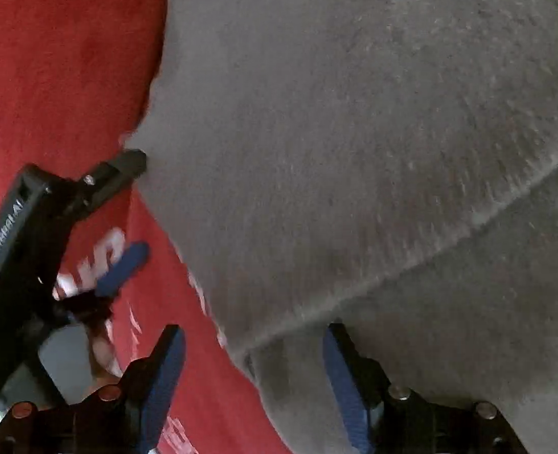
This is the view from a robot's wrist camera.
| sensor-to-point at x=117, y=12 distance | 15.9 centimetres |
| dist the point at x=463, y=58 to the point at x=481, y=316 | 8.2 centimetres |
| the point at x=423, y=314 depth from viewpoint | 9.7 centimetres |
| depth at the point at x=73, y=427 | 5.5 centimetres |
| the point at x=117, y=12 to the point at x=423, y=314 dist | 24.7 centimetres |
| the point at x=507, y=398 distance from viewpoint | 7.4 centimetres |
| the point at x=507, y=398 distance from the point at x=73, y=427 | 13.2 centimetres |
